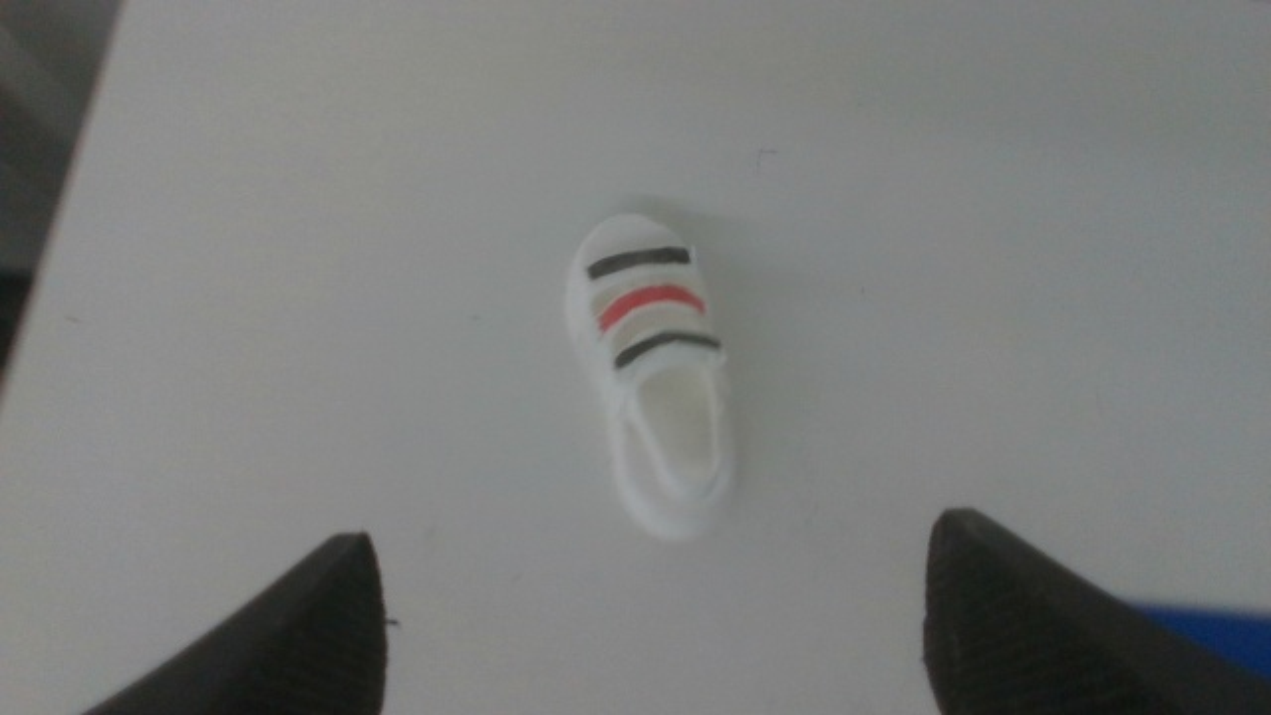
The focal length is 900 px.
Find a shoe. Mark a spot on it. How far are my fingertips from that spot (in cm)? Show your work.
Where the fingertips would meet: pixel (673, 578), depth ≈ 11.9 cm
Shoe: pixel (656, 368), depth ≈ 32.0 cm
Ahead = object depth − fingertip depth = 32.0 − 11.9 = 20.1 cm
Right of the fingertips ≈ 0.0 cm
Down from the fingertips ≈ -2.6 cm
Straight-line distance = √(ahead² + right² + down²) = √(20.1² + 0.0² + (-2.6)²) = 20.3 cm
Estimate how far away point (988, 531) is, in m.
0.107
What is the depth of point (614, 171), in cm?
40.2
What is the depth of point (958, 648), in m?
0.109
